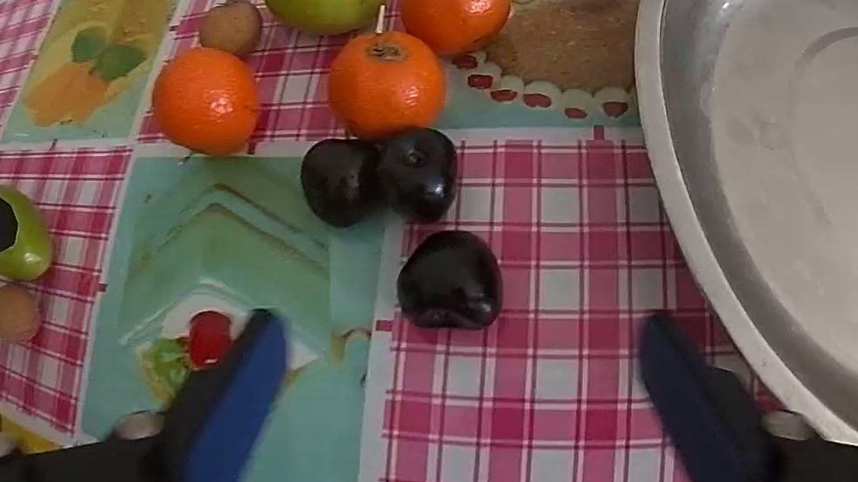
Before I do anything, I need to know how wide the dark plum at <448, 280> is. Answer in millimeters. Roughly is fine.
27
Can you tell how far the dark plum at <448, 280> is from the camera, in millimeters? Roughly is fine.
136
